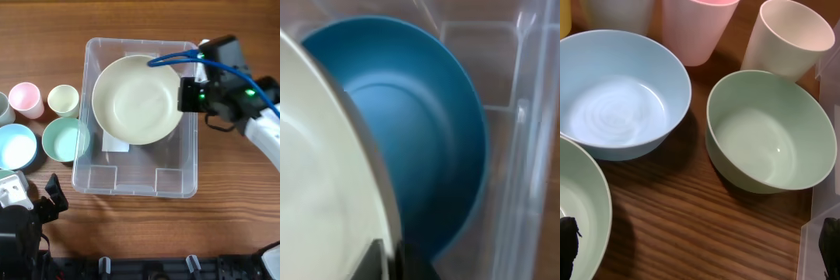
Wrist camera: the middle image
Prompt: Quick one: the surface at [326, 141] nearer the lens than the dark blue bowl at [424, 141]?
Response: Yes.

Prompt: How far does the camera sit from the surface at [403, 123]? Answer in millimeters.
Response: 251 mm.

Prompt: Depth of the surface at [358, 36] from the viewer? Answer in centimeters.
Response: 23.5 cm.

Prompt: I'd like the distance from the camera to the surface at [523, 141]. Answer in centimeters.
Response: 26.8 cm.

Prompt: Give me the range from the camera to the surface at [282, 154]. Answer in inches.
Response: 5.5 in.

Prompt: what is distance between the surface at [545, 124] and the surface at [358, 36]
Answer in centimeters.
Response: 16.8 cm.

